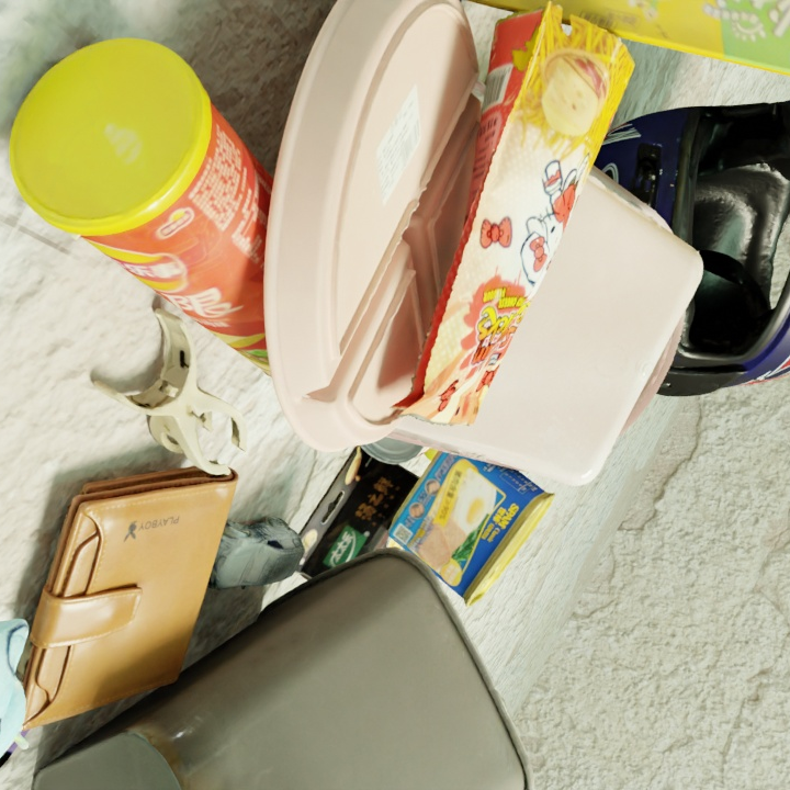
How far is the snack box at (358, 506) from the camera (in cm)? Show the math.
Opposite edges: (381, 462), (306, 579)
Real size ≈ 11.1 cm
Apparent size = √((381 - 306)² + (579 - 462)²) = 139 px
Focal length ≈ 1010 px
Distance = focal length · real size / apparent size = 1010 · 11.1 / 139 = 80.7 cm
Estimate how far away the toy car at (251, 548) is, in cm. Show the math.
Opposite edges: (216, 554), (304, 553)
Real size ≈ 5.7 cm
Apparent size = √((304 - 216)² + (554 - 553)²) = 88 px
Distance = focal length · real size / apparent size = 1010 · 5.7 / 88 = 65.4 cm
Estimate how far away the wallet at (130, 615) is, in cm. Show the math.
Opposite edges: (234, 474), (25, 729)
Real size ≈ 17.0 cm
Apparent size = √((234 - 25)² + (729 - 474)²) = 330 px
Distance = focal length · real size / apparent size = 1010 · 17.0 / 330 = 52.0 cm
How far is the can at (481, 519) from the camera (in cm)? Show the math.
Opposite edges: (514, 470), (439, 579)
Real size ≈ 9.8 cm
Apparent size = √((514 - 439)² + (579 - 470)²) = 132 px
Distance = focal length · real size / apparent size = 1010 · 9.8 / 132 = 75.0 cm
